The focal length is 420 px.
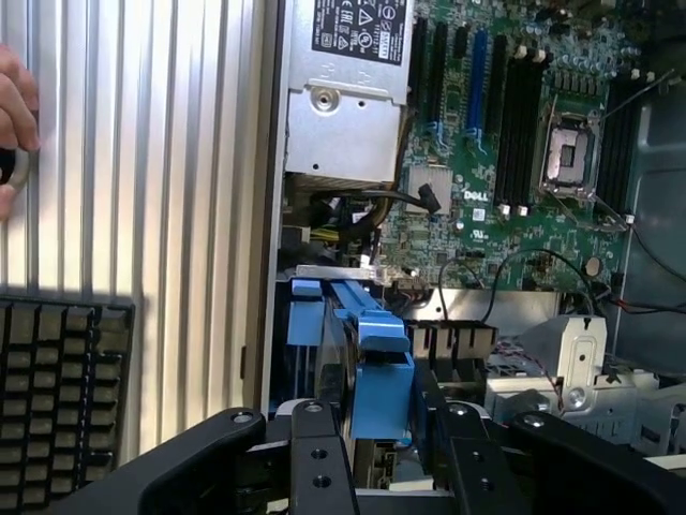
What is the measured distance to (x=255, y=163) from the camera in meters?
0.39

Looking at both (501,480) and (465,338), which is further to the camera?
(465,338)

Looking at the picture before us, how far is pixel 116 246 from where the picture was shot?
0.37 m

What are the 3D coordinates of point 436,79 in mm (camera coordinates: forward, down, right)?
(387, -168, 87)

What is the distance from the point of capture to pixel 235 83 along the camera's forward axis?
37.7cm

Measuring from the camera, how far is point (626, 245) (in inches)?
18.53

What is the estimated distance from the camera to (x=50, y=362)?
0.33 m

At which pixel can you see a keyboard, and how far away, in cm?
[59,386], 33.8 cm

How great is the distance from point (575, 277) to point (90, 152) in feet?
1.63

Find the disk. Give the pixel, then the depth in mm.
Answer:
[382, 371], 137 mm

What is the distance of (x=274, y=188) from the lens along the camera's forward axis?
223mm

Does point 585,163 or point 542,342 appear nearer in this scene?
point 542,342

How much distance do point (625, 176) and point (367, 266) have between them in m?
0.33

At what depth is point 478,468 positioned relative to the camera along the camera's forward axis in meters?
0.08

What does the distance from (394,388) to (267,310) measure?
108mm

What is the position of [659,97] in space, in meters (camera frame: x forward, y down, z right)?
(0.446, -0.177, 0.340)

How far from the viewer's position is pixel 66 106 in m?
0.35

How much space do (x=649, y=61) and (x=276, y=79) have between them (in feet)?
1.47

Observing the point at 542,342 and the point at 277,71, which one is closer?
the point at 277,71
